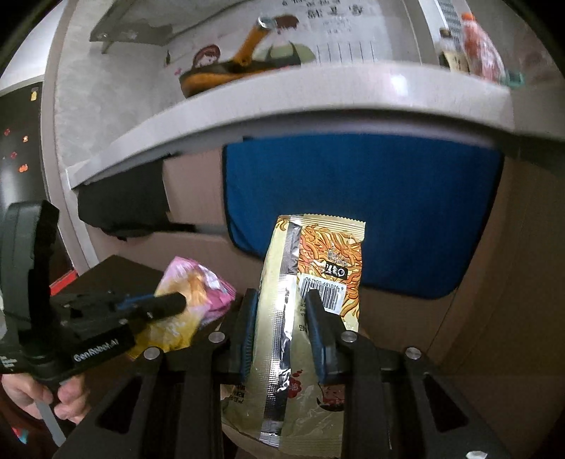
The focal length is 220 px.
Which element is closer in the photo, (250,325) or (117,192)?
(250,325)

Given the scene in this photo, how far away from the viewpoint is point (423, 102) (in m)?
0.152

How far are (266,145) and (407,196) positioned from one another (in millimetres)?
184

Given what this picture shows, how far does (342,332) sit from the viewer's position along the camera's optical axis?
0.086 metres

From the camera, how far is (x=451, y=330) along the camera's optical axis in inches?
10.48

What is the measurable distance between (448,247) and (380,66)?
22.7 centimetres

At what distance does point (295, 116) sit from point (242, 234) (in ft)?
0.623

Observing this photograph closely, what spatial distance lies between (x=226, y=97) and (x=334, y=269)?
0.244m

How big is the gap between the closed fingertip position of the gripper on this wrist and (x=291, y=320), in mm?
21

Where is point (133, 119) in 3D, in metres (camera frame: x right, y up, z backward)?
(-0.825, 0.670, -0.869)

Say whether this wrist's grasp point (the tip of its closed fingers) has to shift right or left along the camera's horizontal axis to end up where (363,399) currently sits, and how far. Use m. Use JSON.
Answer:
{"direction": "right", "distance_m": 0.024}

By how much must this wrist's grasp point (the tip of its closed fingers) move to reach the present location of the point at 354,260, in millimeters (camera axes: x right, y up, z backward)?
(51, 22, -20)

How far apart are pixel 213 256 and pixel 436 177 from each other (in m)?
0.383

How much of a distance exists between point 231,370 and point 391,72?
265 millimetres

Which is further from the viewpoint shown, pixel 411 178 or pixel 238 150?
pixel 238 150

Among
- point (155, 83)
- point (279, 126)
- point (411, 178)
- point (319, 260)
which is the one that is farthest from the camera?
point (155, 83)

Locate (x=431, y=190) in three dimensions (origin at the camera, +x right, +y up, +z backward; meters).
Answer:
(0.173, 0.056, -0.202)

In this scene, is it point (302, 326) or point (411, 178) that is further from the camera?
point (411, 178)

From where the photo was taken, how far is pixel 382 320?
313 millimetres

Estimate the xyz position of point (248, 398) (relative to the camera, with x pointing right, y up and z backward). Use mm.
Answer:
(-17, -84, -91)

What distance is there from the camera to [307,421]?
90mm

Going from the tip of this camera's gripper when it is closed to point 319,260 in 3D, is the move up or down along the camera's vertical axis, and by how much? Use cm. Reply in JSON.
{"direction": "up", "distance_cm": 2.2}

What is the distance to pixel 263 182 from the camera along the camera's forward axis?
284mm

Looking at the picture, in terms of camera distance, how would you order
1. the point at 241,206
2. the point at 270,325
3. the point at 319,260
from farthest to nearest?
the point at 241,206, the point at 319,260, the point at 270,325

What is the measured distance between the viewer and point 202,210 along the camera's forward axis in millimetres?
360

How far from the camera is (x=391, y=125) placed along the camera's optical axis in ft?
0.670

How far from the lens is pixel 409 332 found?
0.989 ft
